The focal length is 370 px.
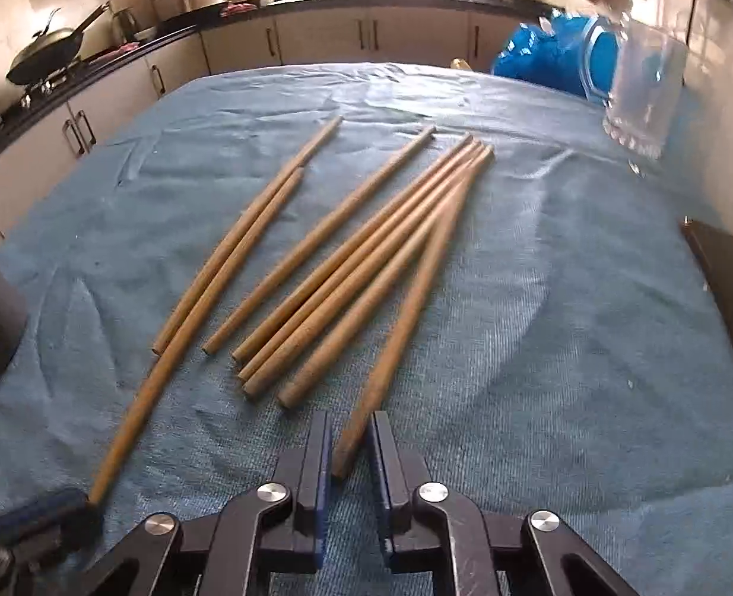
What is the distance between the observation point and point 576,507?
3.99 inches

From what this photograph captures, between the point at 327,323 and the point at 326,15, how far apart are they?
1.425 meters

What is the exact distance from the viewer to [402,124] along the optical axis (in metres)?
0.287

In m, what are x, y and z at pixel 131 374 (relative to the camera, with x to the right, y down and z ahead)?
(-0.108, 0.034, 0.140)

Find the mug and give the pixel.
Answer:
[643, 95]

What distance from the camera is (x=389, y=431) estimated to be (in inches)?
4.17

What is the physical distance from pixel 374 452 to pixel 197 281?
125 mm

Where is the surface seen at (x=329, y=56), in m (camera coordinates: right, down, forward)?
(-0.130, -0.962, 1.207)

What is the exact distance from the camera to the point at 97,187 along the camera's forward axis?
26.2cm

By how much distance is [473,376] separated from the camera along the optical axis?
0.457ft

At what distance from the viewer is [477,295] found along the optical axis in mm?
166

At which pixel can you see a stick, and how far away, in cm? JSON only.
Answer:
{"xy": [405, 325], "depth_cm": 15.2}

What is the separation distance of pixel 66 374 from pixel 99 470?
63mm

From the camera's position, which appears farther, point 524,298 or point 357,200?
point 357,200

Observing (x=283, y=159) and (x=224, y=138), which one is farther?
(x=224, y=138)

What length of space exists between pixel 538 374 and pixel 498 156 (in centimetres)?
18.3

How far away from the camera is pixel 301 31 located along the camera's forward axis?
1131mm

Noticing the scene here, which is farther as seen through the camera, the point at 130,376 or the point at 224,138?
the point at 224,138

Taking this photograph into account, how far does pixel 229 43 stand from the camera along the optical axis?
1.188m
